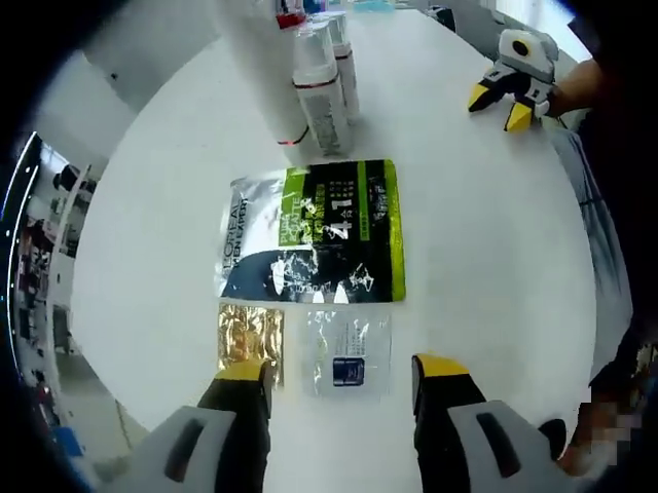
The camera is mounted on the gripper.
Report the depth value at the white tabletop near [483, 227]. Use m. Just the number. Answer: 0.147
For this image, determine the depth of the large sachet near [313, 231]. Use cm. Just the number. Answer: 16.6
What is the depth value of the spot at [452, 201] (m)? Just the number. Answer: 0.156
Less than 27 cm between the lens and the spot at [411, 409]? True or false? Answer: true
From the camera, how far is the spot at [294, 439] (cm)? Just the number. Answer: 12.6
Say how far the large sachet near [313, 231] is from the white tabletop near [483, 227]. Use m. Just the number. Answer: 0.139
